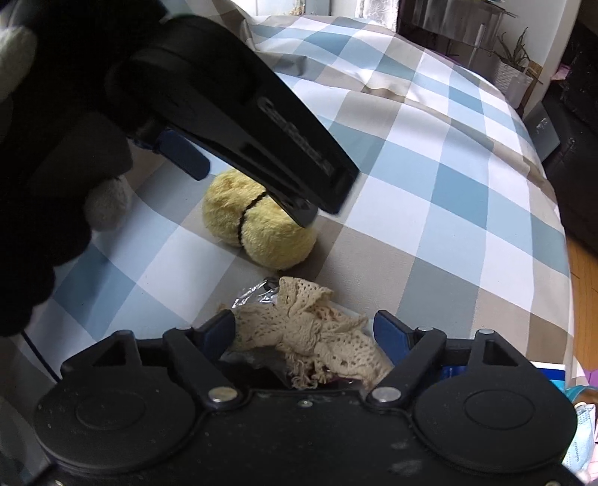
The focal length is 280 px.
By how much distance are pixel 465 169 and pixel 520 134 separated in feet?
0.645

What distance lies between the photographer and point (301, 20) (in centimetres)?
39.6

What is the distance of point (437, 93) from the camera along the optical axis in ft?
1.096

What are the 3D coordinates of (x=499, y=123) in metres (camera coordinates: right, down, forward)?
(0.289, -0.184, 0.315)

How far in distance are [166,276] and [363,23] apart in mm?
549

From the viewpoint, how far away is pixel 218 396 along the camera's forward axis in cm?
5.3

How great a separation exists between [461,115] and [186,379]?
40.7 cm

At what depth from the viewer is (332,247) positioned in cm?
20.5

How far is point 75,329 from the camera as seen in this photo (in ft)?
0.514

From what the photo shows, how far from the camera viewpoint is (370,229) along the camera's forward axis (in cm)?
21.3

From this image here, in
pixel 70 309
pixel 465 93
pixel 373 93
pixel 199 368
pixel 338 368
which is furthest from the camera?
pixel 465 93

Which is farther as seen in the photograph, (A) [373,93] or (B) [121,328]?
(A) [373,93]

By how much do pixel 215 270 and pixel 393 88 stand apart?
1.060ft

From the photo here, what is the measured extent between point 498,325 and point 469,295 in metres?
0.035

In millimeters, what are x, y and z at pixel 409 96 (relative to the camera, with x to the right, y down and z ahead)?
(138, -199, 317)

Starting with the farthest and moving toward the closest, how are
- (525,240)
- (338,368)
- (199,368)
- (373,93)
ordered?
(373,93) → (525,240) → (338,368) → (199,368)

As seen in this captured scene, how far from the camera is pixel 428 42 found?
574mm

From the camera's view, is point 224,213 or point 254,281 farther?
point 254,281

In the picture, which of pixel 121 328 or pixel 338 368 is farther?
pixel 121 328

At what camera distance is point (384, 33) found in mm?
384

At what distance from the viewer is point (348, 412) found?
51 mm

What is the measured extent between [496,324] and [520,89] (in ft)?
2.743

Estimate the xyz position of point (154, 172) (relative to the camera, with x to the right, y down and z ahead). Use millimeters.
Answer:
(-138, -66, 221)
